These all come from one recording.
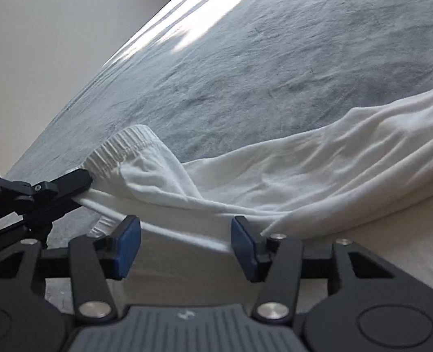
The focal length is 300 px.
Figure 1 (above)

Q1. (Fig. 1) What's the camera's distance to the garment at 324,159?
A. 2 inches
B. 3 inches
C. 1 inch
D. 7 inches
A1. D

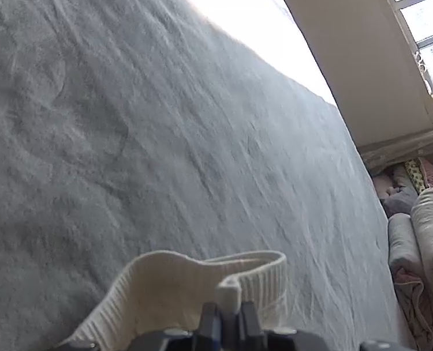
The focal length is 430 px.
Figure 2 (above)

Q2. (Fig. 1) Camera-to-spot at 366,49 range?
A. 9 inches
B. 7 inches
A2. A

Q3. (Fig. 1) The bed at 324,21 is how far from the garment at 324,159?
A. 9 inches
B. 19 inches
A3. A

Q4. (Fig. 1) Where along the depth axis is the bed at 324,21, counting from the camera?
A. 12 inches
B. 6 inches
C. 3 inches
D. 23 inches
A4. A

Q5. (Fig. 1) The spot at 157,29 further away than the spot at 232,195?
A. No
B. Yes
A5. B

